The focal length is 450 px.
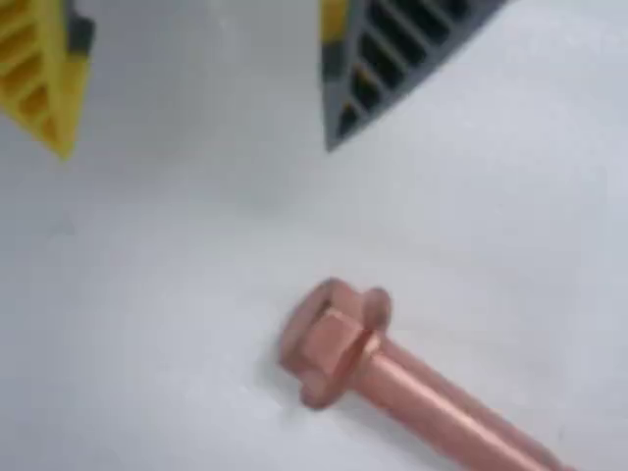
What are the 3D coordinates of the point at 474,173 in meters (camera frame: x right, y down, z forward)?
(0.060, -0.020, 0.158)

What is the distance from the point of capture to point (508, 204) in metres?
0.15

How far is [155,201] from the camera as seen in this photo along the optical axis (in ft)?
0.55

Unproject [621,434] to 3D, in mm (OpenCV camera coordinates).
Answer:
(100, 64, 139)

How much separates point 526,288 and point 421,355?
0.04 m

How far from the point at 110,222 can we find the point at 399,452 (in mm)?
130

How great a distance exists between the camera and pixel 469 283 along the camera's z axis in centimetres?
15.1

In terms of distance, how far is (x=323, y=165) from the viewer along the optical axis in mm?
165

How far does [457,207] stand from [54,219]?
15.0cm

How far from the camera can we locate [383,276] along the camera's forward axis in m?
0.15

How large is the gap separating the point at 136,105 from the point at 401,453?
0.16 metres

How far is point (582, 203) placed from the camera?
152 mm

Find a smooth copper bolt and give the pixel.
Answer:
(339, 343)

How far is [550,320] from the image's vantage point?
147mm

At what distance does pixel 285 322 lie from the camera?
0.507 feet
